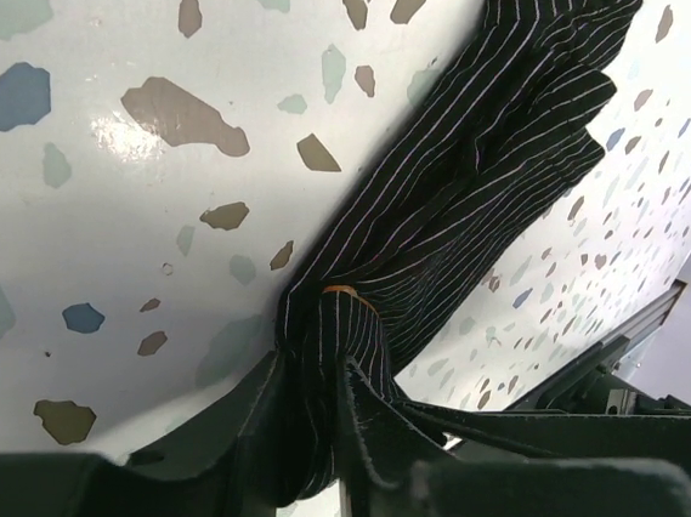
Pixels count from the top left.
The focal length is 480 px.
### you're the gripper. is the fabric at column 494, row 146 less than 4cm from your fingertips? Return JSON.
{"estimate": false}

